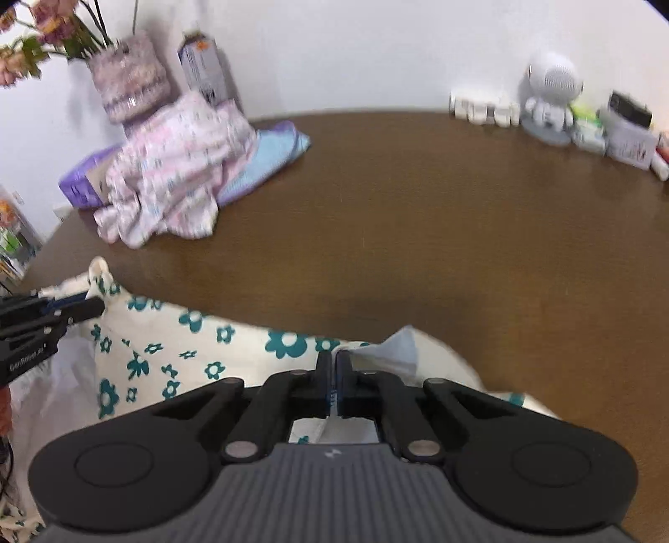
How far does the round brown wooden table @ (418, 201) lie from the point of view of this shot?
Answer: Estimated at 28 centimeters.
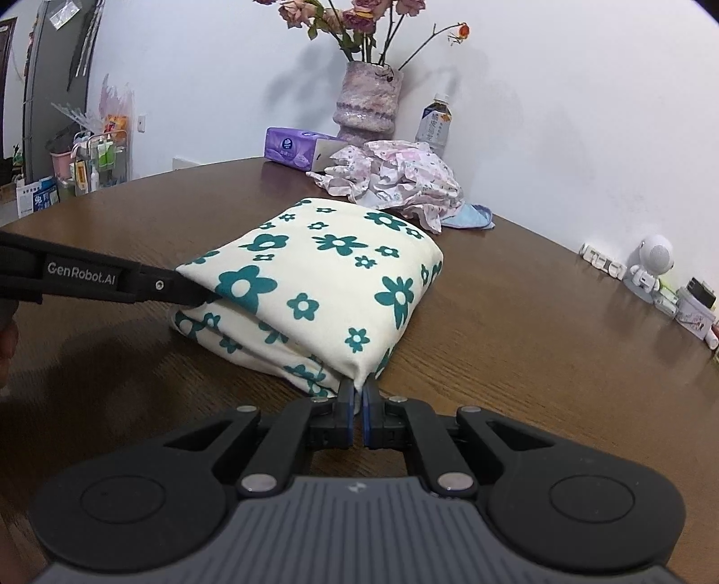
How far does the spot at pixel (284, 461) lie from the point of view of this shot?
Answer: Estimated at 6 centimeters.
